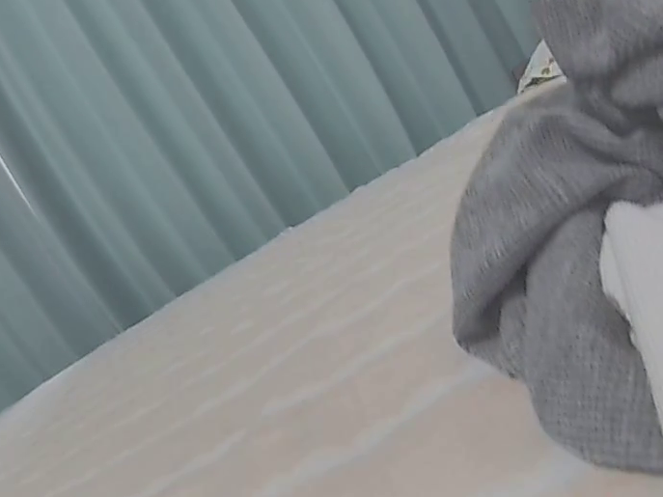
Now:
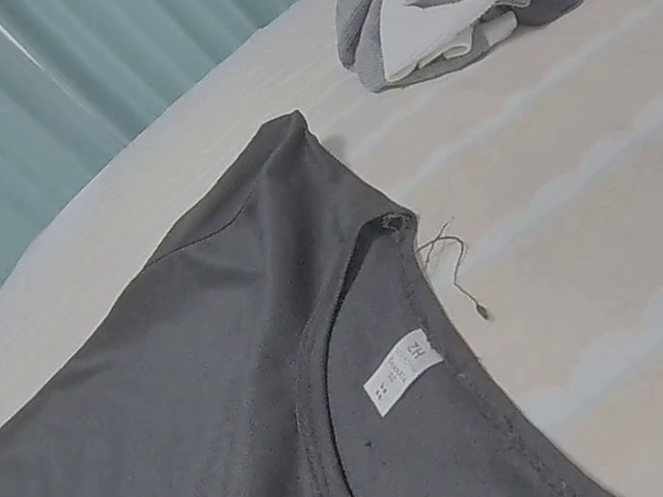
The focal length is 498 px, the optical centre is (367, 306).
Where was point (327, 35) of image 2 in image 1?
[395, 258]
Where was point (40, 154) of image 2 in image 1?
[26, 318]
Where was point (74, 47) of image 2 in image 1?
[85, 210]
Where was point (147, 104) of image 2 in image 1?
[150, 290]
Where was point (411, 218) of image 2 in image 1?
out of view
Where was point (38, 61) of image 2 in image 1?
[43, 216]
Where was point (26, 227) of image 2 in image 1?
out of view
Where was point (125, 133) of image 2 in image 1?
[120, 318]
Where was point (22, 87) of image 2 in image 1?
[22, 240]
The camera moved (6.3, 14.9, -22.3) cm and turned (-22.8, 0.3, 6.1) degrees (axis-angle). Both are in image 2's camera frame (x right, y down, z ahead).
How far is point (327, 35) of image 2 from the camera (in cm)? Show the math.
Same point in image 1: (395, 258)
Lens distortion: too large to triangulate
Estimated depth ≈ 61.6 cm
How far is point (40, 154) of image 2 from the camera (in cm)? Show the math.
Same point in image 1: (26, 318)
Lens distortion: too large to triangulate
Estimated depth ≈ 150.8 cm
